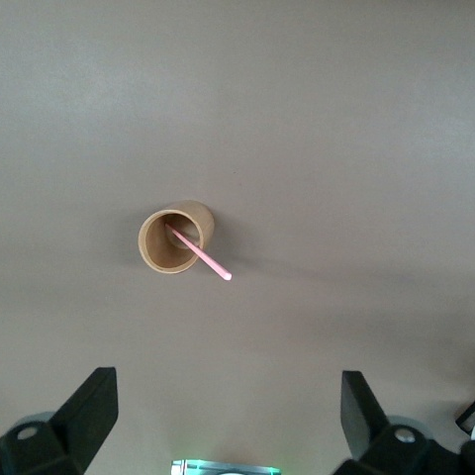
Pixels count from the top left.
(1) What is the lateral distance, with direction, from the gripper tips to the tan cup? Answer in centimetres. Don't use digits.
Solution: left eleven centimetres
(2) how far in front of the tool tip is the tan cup, along the approach
Answer in centimetres. Don't use digits.
Solution: thirty-eight centimetres
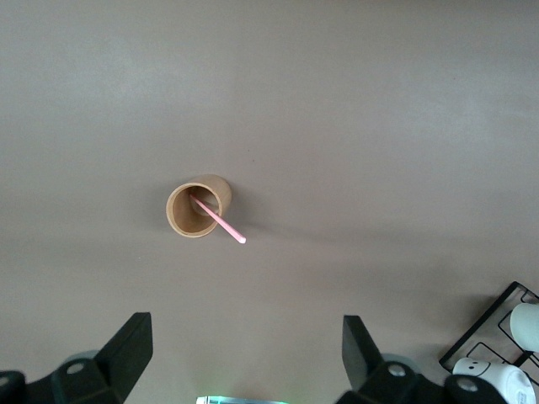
(3) What is the lateral distance, with direction, from the gripper tips to the tan cup? Answer in centimetres. Don't use digits.
Solution: left twelve centimetres
(4) how far in front of the tool tip is the tan cup, along the approach
Answer in centimetres. Don't use digits.
Solution: thirty-seven centimetres
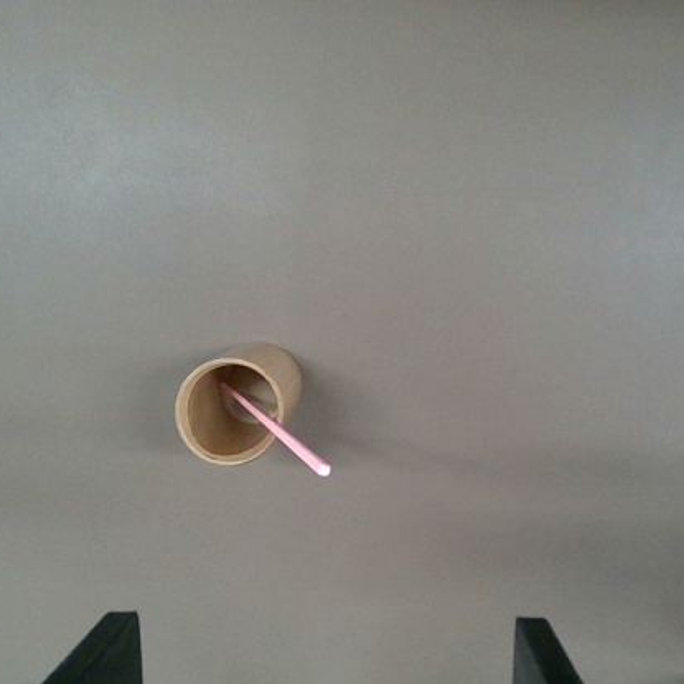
(5) What is the lateral distance, with direction, from the gripper tips to the tan cup at (218, 429)? Answer in centimetres. Don't use digits.
Solution: left twelve centimetres
(6) how far in front of the tool tip is the tan cup at (218, 429), along the approach
Answer in centimetres. Don't use digits.
Solution: thirty-eight centimetres
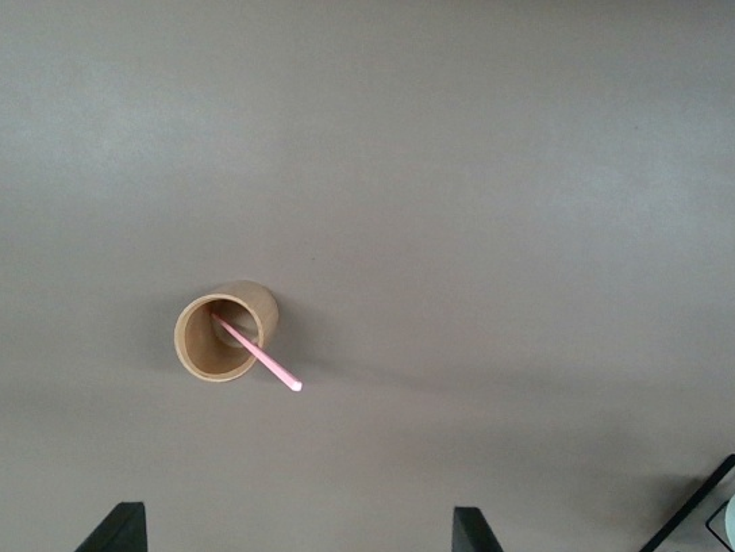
(7) What is the lateral distance, with direction, from the gripper tips to the tan cup at (210, 352)? Answer in centimetres. Don't use digits.
Solution: left twelve centimetres
(8) how far in front of the tool tip is the tan cup at (210, 352), along the approach
Answer in centimetres. Don't use digits.
Solution: thirty-eight centimetres
